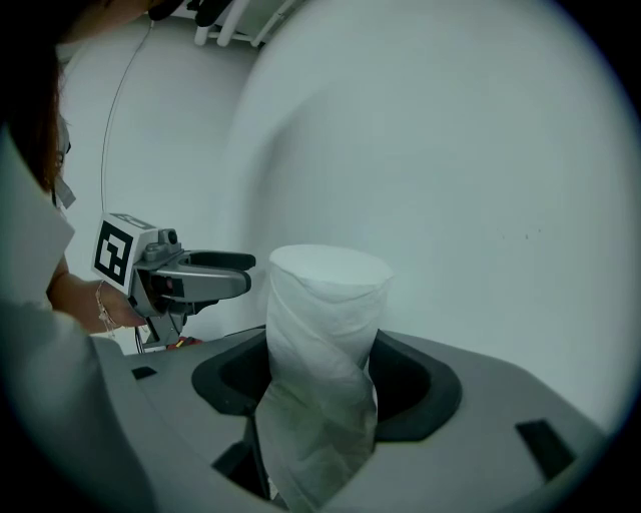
From the viewpoint of this photo, pixel 416,355 is 5.0 centimetres away.
The camera depth at pixel 441,233 is 8.8 centimetres.
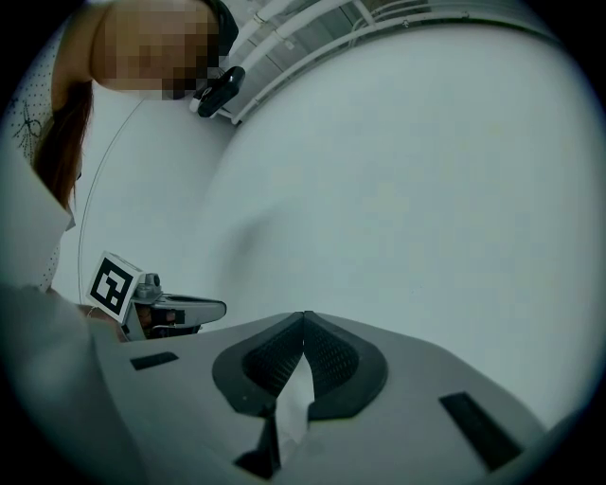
From the viewpoint of this photo, pixel 418,296 is 11.1 centimetres away.
The camera depth at pixel 317,255 is 19.8 centimetres.
